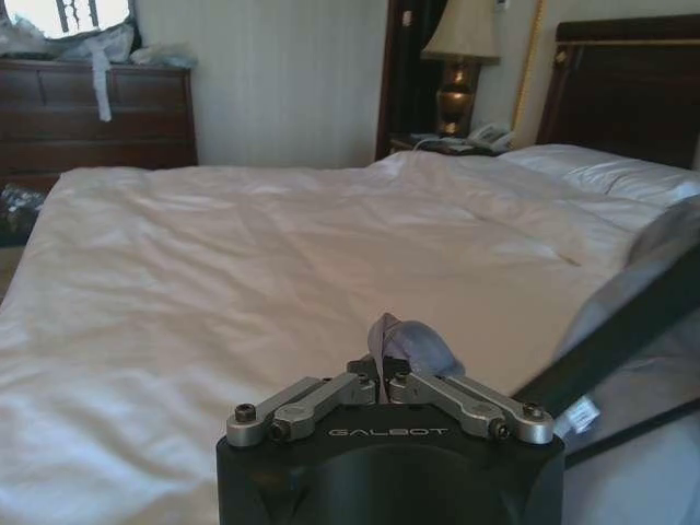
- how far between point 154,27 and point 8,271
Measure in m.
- roughly 1.80 meters
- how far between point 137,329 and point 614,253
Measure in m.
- roughly 0.91 meters
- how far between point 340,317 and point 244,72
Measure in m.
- roughly 3.00 meters
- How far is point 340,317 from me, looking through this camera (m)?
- Estimated at 0.66 meters.
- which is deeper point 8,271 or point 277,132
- Probably point 277,132.
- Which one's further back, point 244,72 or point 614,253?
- My answer is point 244,72.
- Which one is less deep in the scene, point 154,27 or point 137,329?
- Point 137,329 is closer to the camera.
